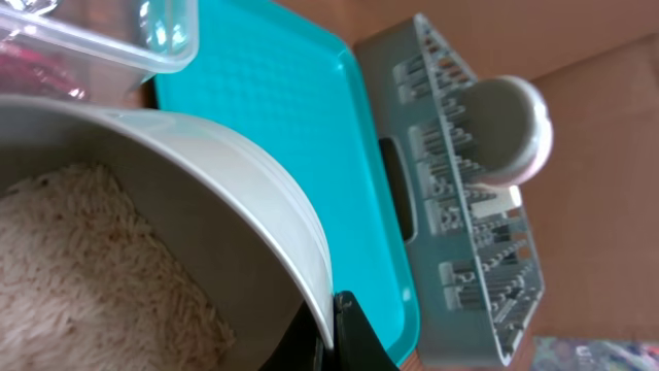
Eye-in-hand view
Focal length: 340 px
(1) Please determine whether point x=479, y=310 is closer to the camera than point x=496, y=97.
A) No B) Yes
Solution: B)
(2) Please report the distance between the lens and point x=20, y=29.
A) 22 cm B) 10 cm
Solution: B)
(3) Tell me which of point x=264, y=188 and point x=565, y=303 sits nearer to the lens.
A) point x=565, y=303 B) point x=264, y=188
Solution: B)
(4) I need the actual distance from point x=479, y=310 to point x=305, y=267, not the on-screen one.
A) 41 cm B) 71 cm
Solution: A)
(5) Is point x=305, y=267 less than 10 cm out from the lens?
A) Yes B) No
Solution: A)
(6) how far apart point x=20, y=29 and point x=565, y=303
A) 555 cm B) 123 cm C) 261 cm D) 1180 cm
Solution: B)
(7) For this image, determine the depth of point x=269, y=85.
A) 34 cm B) 18 cm C) 9 cm
Solution: A)
